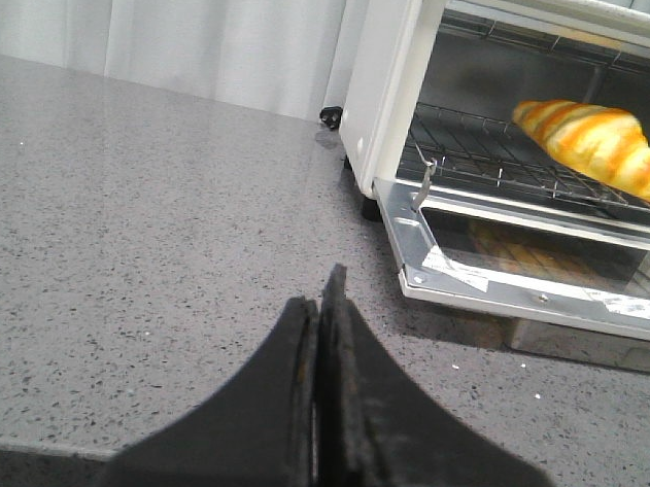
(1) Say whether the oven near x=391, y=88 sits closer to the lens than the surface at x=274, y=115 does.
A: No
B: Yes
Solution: B
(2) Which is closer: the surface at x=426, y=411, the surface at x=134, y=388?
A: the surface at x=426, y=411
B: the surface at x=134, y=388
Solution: A
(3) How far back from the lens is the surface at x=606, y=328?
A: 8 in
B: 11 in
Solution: B
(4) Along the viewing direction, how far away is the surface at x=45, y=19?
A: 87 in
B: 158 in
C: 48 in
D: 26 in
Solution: D
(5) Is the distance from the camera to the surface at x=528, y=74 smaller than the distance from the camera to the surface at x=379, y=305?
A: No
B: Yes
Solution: A
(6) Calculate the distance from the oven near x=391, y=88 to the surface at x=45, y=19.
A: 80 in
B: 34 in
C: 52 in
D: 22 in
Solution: D
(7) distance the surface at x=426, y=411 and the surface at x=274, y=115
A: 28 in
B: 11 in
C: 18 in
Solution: A
